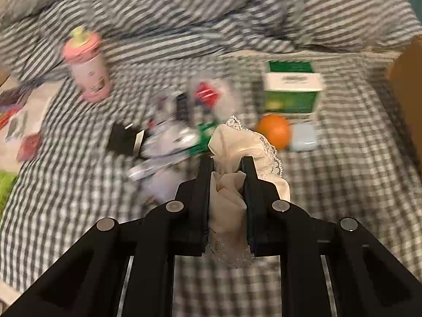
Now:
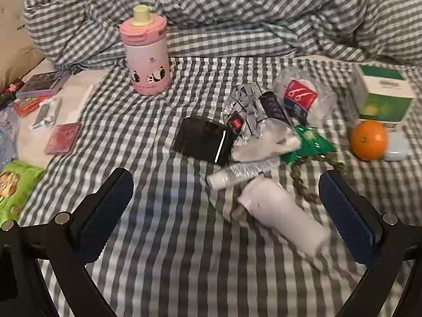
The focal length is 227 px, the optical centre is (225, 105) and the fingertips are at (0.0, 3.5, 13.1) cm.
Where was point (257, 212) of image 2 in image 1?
[159, 197]
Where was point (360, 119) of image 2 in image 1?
[266, 113]
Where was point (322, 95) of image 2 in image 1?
[229, 93]
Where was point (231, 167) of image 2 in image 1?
[146, 161]
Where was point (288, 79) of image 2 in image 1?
[199, 82]
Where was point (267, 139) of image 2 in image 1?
[165, 138]
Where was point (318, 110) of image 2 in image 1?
[225, 107]
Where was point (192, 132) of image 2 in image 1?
[117, 134]
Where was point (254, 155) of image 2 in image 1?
[160, 152]
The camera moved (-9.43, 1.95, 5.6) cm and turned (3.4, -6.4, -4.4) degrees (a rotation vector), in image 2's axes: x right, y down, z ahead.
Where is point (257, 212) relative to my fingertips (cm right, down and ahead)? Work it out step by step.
Same point in image 1: (159, 197)
Lens distortion: too large to triangulate
Estimated depth ≈ 20.5 cm
Right of the camera ≈ 3.2 cm
Down from the camera ≈ 10.6 cm
From the fingertips = (right, down, depth) - fingertips = (3.2, 10.6, 20.5) - (0.0, 3.5, 13.1) = (3.2, 7.1, 7.4) cm
Between the fingers? no
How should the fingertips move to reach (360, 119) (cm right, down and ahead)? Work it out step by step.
Same point in image 1: (266, 113)
Lens distortion: too large to triangulate
Estimated depth ≈ 29.0 cm
Right of the camera ≈ 19.8 cm
Down from the camera ≈ 1.9 cm
From the fingertips = (right, down, depth) - fingertips = (19.8, 1.9, 29.0) - (0.0, 3.5, 13.1) = (19.8, -1.6, 15.9) cm
Between the fingers? no
